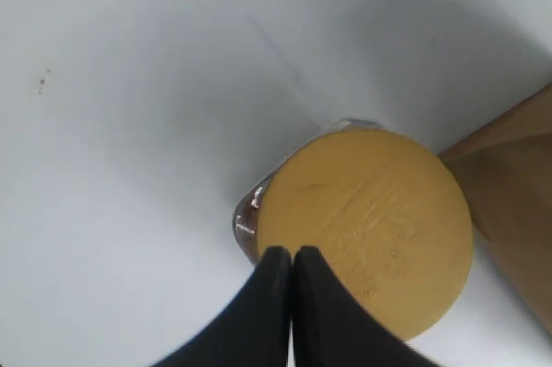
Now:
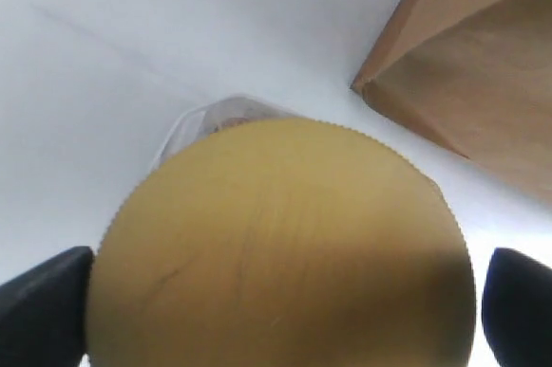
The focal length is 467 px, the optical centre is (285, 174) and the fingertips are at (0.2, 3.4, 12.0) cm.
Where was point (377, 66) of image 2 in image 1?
[456, 154]
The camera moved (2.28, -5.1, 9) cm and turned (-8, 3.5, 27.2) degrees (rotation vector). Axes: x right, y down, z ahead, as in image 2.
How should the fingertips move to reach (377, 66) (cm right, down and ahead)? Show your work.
In image 1: (456, 154)
Lens distortion: small
With the camera's turn undone = (456, 154) rotated by (8, -3.5, -27.2) degrees = (386, 21)
Parallax in y = 21 - 66 = -45 px
Pixels from centre = 21 - 174 = -153 px
Depth = (focal length × move down - pixels from centre × move ahead) / parallax = (467 × (-5.1) - (-153) × 9) / (-45) = (-2381.7 - (-1377)) / (-45) = -1004.7 / (-45) = 22.3 cm
Right of the camera = (x - centre x) × depth / focal length = (377 - 285) × 22.3 / 467 = 4.4 cm
Down from the camera = (y - centre y) × depth / focal length = (66 - 174) × 22.3 / 467 = -5.2 cm
Offset = (right, down, depth) - fingertips = (4.4, -5.2, 22.3) - (0.2, 3.4, 12.0) = (4.2, -8.6, 10.3) cm
Would the fingertips close on that exact spot? no
